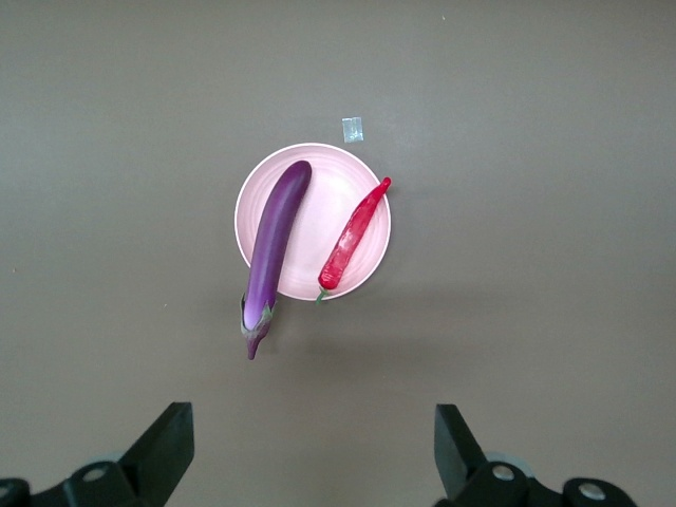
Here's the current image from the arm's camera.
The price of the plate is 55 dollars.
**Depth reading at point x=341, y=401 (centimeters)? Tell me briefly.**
Close to 56.4 cm.

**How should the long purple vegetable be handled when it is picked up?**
It should be gripped gently around its middle to avoid bruising the skin.

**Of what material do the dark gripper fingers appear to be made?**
They appear to be made of dark plastic or coated metal.

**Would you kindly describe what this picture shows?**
The picture shows a long purple eggplant and a red chili pepper resting on a round pink plate on a plain grey surface, with two dark gripper fingers at the bottom edge.

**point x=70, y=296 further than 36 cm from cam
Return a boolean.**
true

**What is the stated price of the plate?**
55 dollars

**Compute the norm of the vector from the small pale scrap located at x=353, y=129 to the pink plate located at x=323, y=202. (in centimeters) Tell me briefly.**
approx 9.8 cm

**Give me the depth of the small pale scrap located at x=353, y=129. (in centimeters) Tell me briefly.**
Looks like 51.4 cm.

